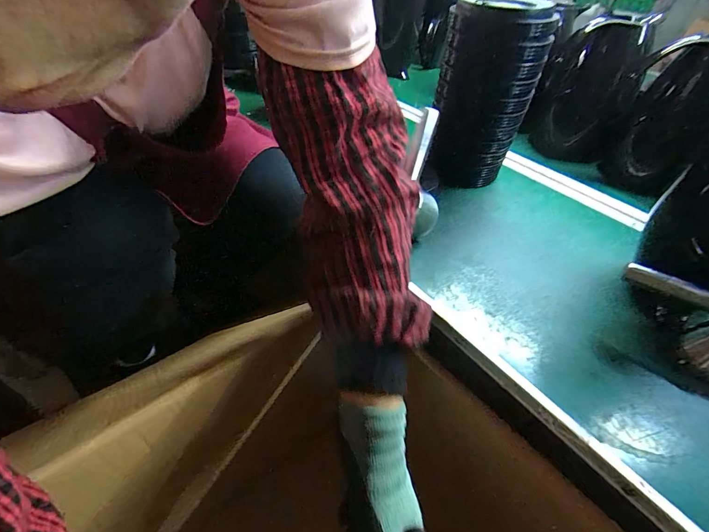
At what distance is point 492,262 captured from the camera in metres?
0.423

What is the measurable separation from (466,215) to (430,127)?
0.148 meters

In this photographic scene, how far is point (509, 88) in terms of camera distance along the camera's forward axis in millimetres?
451

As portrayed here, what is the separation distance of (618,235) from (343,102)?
377 millimetres

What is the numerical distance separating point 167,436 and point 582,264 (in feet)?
1.576

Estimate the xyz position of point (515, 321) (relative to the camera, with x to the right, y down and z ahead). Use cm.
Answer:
(16.0, 5.5, 35.8)

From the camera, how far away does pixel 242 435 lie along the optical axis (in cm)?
41.4

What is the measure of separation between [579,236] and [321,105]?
0.377 m

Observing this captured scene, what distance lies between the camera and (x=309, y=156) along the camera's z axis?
0.269 metres

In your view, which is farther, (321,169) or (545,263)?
(545,263)

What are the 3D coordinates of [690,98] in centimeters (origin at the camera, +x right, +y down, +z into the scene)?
(45.6, -22.8, 50.1)

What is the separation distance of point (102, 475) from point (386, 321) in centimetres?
27.3

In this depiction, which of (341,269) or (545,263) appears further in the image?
(545,263)

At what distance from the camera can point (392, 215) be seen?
0.292 m

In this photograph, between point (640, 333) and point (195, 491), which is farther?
point (195, 491)

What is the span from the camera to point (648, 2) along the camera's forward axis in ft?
6.468

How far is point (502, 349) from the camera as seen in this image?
33.0 cm

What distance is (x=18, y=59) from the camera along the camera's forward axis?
6.5 cm

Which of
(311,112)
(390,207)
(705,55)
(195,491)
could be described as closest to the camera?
(311,112)

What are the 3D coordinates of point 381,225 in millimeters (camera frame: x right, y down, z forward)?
(22, -33, 289)

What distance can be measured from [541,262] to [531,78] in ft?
0.744

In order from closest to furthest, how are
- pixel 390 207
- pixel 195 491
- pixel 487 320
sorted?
pixel 390 207 → pixel 487 320 → pixel 195 491

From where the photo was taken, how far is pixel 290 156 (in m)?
0.281
